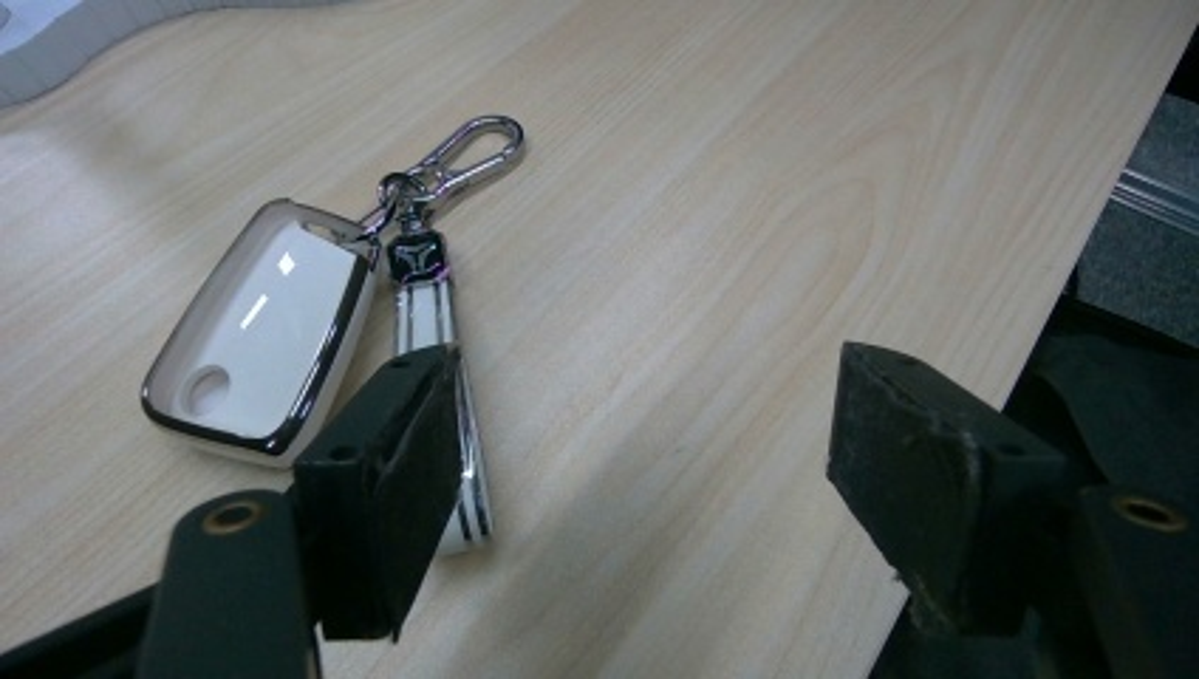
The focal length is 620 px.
Q1. How far is the key fob located at 238,389 from me, looking through this camera in inches?
A1. 5.6 inches

Q2. Edge to edge, how wide is the key fob located at 238,389 in inches?
A2. 1.6 inches

Q3. What is the maximum extent of the key fob located at 238,389 in inches?
A3. 2.6 inches

